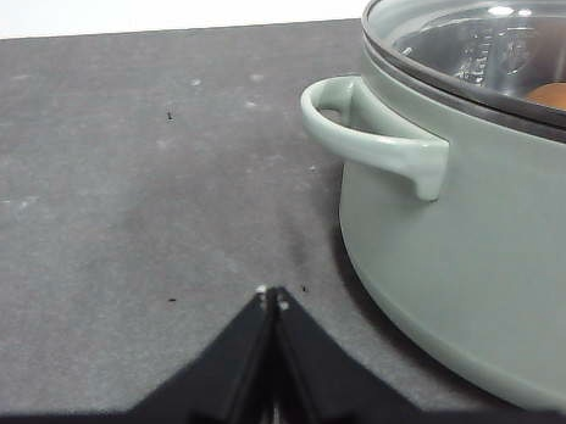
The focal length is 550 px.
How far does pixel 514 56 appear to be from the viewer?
33.8 cm

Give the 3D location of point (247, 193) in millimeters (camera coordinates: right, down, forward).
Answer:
(-26, -14, 396)

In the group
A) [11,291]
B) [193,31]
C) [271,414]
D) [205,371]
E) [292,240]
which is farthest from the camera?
[193,31]

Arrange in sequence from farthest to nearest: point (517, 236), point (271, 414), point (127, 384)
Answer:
point (127, 384) > point (517, 236) > point (271, 414)

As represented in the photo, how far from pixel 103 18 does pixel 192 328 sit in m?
0.546

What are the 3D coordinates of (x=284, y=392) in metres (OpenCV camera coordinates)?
(0.000, 0.034, 0.106)

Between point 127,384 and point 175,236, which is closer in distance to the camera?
point 127,384

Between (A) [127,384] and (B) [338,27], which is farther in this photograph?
(B) [338,27]

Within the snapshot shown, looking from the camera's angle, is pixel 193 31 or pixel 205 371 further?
pixel 193 31

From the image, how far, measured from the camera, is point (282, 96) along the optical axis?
1.759 ft

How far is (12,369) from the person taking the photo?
0.268 meters

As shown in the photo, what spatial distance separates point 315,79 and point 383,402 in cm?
51.8

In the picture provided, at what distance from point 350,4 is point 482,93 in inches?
24.28

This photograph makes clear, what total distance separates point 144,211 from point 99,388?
0.471 ft

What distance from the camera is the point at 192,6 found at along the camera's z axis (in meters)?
0.713

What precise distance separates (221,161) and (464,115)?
0.267 metres

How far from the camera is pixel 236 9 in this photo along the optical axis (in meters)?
0.726

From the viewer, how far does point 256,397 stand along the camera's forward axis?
0.100 metres

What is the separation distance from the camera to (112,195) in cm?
39.3

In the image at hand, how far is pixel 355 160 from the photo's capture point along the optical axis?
206 mm

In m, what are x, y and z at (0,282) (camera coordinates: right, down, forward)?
(-0.162, 0.040, 0.318)

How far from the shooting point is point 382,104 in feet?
0.744

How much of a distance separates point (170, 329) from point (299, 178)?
16.6cm
